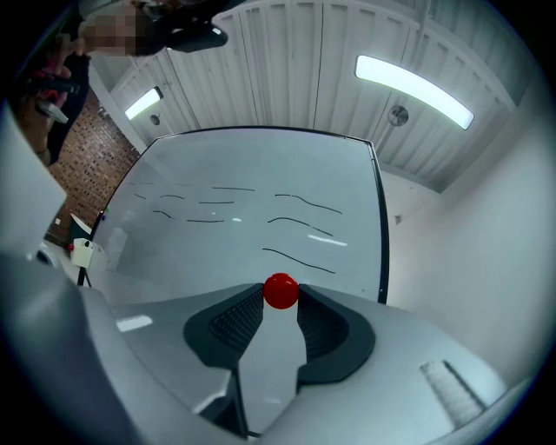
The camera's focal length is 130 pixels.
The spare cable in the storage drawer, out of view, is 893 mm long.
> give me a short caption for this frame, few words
Gripper facing a board with marker lines
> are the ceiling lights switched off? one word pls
No
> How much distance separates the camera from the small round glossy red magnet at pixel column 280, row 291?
Around 10 cm.
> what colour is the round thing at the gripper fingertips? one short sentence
The round thing is red.
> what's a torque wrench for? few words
Tightening bolts to a set torque
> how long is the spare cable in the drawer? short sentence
The spare cable is 893 mm long.
